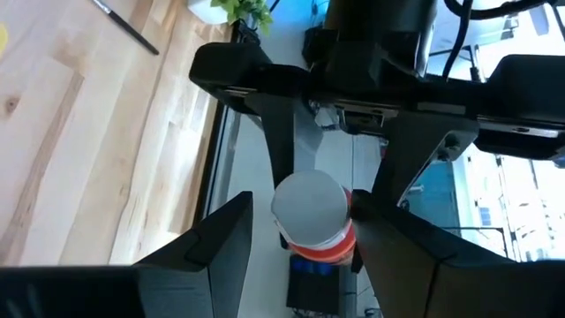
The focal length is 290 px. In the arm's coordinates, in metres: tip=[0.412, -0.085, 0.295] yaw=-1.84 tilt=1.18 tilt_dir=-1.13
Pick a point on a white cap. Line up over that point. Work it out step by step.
White cap: pixel (309, 204)
Where the gripper would land: (308, 205)
Gap right in the picture ≈ -0.006 m
Gap up in the picture ≈ -0.001 m
Picture right, in the arm's axes = (cos(yaw), sin(yaw)) = (cos(-1.84), sin(-1.84)) = (-0.266, -0.964)
Picture up, in the arm's axes = (-sin(yaw), cos(yaw)) = (0.964, -0.266)
Move = gap right × picture right + gap up × picture up = -0.006 × (-0.266, -0.964) + (-0.001) × (0.964, -0.266) = (0.001, 0.006) m
New position = tip + move = (0.412, -0.085) + (0.001, 0.006) = (0.413, -0.079) m
Distance to move = √(0.001² + 0.006²) = 0.006 m
Lined up before moving (within 0.02 m)? 0.006 < 0.02, so yes
